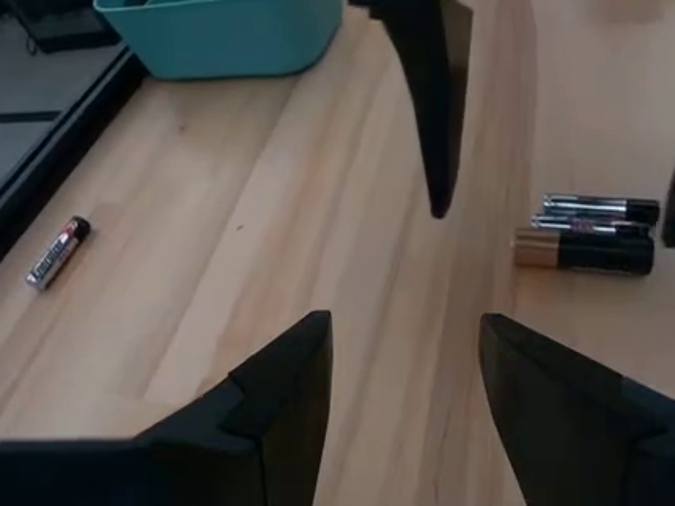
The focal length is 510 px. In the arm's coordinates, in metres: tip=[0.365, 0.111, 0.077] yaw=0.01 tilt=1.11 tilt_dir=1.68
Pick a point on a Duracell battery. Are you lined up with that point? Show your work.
Duracell battery: at (548, 249)
Going straight down, the gripper lands at: (441, 464)
Gap right in the image ≈ 0.051 m
Gap up in the image ≈ 0.071 m
Image right, in the arm's axes = (cos(yaw), sin(yaw)) = (cos(0.01), sin(0.01)) = (1.000, 0.010)
Image up, in the arm's axes = (-sin(yaw), cos(yaw)) = (-0.010, 1.000)
Move = gap right × image right + gap up × image up = 0.051 × (1.000, 0.010) + 0.071 × (-0.010, 1.000) = (0.050, 0.072) m
New position = tip + move = (0.365, 0.111) + (0.050, 0.072) = (0.415, 0.183) m
Length of the move = √(0.050² + 0.072²) = 0.088 m
Lined up (within 0.02 m)? 0.088 ≥ 0.02, so no
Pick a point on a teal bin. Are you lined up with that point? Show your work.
Teal bin: at (213, 21)
Going straight down, the gripper lands at: (441, 464)
Gap right in the image ≈ -0.101 m
Gap up in the image ≈ 0.245 m
Image right, in the arm's axes = (cos(yaw), sin(yaw)) = (cos(0.01), sin(0.01)) = (1.000, 0.010)
Image up, in the arm's axes = (-sin(yaw), cos(yaw)) = (-0.010, 1.000)
Move = gap right × image right + gap up × image up = -0.101 × (1.000, 0.010) + 0.245 × (-0.010, 1.000) = (-0.103, 0.244) m
New position = tip + move = (0.365, 0.111) + (-0.103, 0.244) = (0.262, 0.355) m
Length of the move = √((-0.103)² + 0.244²) = 0.265 m
Lined up (within 0.02 m)? 0.265 ≥ 0.02, so no
